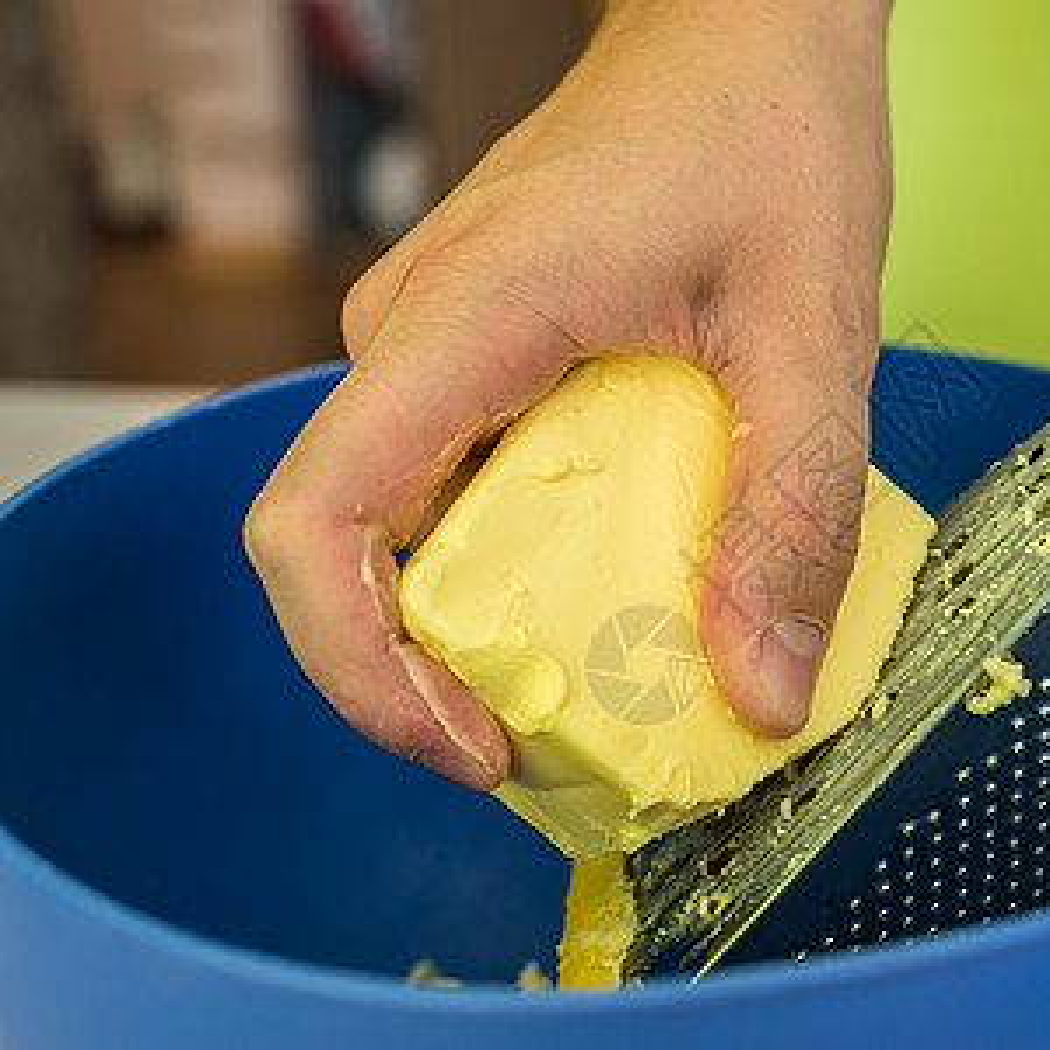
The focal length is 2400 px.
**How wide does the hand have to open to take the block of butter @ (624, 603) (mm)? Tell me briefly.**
Best guess: 78 millimeters.

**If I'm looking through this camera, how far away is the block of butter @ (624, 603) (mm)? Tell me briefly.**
Approximately 402 millimeters.

